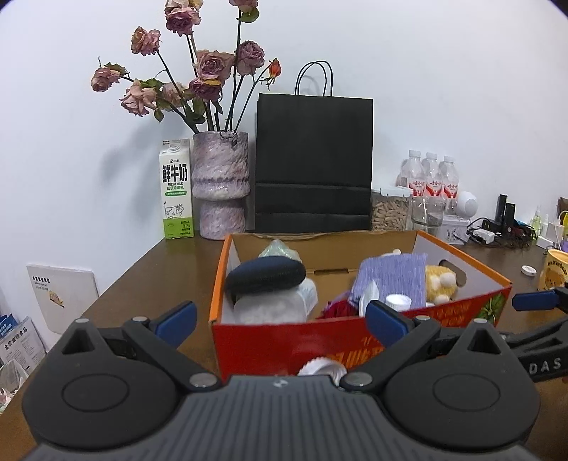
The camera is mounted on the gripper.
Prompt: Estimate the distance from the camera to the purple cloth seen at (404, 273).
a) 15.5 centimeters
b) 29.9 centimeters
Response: b

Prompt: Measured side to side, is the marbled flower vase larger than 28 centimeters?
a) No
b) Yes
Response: a

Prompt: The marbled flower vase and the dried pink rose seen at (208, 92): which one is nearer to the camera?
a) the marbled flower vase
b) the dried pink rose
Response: b

